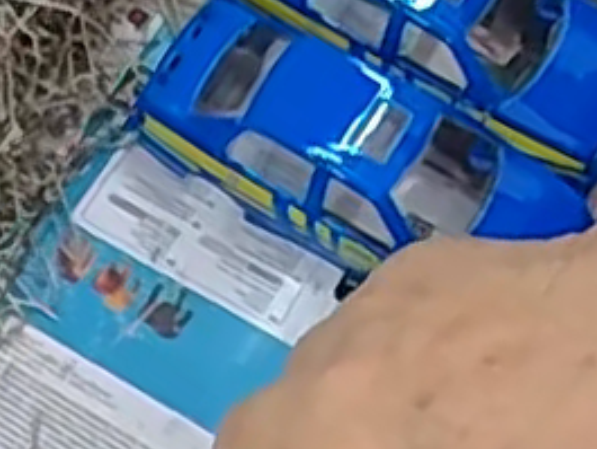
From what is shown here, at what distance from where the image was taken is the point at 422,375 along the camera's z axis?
25.1cm

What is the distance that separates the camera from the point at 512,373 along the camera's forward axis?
0.800ft

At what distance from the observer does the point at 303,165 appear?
1.140 feet

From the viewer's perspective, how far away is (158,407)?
1.158 feet

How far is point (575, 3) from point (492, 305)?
157 mm

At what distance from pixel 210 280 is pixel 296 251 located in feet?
0.084

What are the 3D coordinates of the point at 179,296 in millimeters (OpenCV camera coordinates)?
(-33, 20, 367)

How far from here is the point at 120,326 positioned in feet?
1.189

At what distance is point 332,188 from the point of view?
0.348 meters

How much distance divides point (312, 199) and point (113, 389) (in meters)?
0.074

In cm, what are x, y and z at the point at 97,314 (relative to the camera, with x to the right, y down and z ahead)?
(-5.6, 2.5, 36.4)

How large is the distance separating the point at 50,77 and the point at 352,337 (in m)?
0.151

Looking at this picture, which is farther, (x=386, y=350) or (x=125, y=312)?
(x=125, y=312)

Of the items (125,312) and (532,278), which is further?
(125,312)

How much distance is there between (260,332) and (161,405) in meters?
0.034

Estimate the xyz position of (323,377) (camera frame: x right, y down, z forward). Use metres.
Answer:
(0.005, 0.030, 0.262)

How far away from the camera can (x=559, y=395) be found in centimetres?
23.9

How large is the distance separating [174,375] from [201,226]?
0.148ft

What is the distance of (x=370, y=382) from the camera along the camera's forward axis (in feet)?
0.836

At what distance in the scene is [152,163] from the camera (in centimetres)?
38.1
